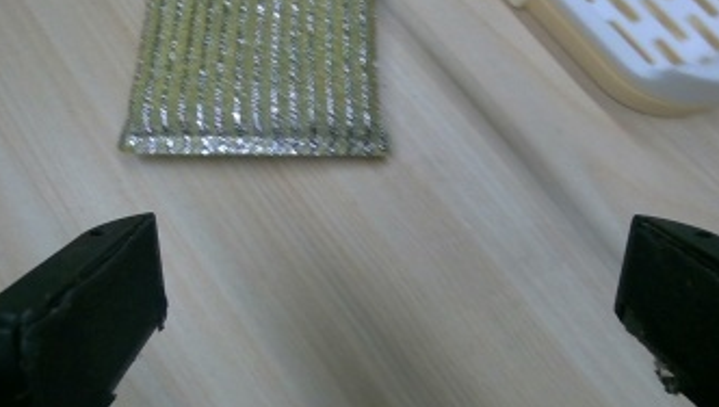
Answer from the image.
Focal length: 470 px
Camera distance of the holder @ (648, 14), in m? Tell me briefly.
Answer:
From the viewpoint of this photo, the holder @ (648, 14) is 0.181 m away.
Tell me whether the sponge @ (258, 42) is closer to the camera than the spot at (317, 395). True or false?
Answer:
false
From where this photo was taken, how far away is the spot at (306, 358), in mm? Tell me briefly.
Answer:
Looking through the camera, the spot at (306, 358) is about 158 mm away.
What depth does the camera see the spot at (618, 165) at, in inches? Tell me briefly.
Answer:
The estimated depth of the spot at (618, 165) from the camera is 7.0 in.
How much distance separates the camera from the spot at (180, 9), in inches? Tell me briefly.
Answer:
The spot at (180, 9) appears at a camera distance of 7.4 in.
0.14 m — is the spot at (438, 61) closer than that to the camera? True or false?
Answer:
false
